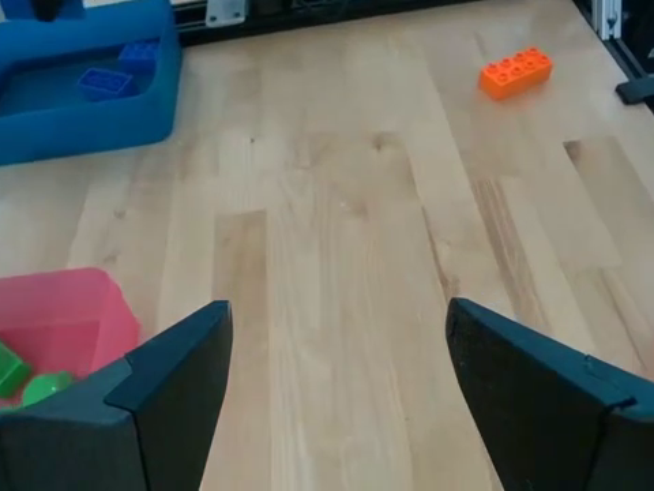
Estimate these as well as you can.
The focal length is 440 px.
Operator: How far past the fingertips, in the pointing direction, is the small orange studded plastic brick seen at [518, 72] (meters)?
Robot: about 0.376 meters
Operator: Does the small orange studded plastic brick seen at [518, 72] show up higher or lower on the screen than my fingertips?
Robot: higher
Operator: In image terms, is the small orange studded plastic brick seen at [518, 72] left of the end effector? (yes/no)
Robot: no
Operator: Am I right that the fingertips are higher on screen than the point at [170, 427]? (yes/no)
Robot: yes
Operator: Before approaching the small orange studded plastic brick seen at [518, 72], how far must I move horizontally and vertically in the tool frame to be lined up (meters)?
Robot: right by 0.208 meters; up by 0.072 meters
